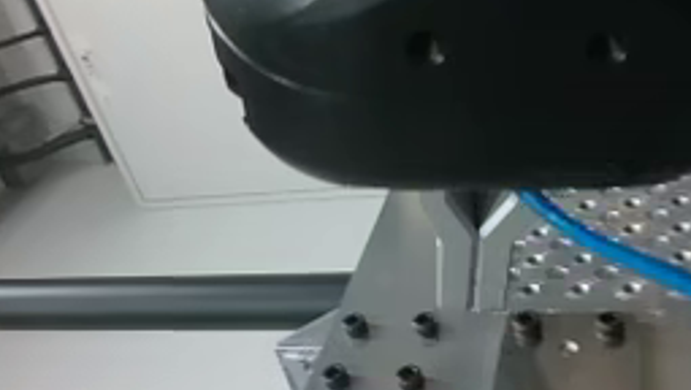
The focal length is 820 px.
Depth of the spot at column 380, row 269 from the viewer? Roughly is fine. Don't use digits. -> thirty-seven centimetres
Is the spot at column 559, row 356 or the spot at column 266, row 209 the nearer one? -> the spot at column 559, row 356
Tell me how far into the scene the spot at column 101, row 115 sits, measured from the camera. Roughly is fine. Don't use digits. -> one hundred seventy-nine centimetres
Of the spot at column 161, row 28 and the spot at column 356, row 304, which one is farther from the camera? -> the spot at column 161, row 28
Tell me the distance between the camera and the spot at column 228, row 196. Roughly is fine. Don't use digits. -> one hundred eighty-three centimetres
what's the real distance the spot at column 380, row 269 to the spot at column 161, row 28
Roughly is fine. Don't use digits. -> one hundred thirty-six centimetres
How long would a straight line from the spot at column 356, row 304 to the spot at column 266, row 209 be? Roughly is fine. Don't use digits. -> one hundred forty-four centimetres
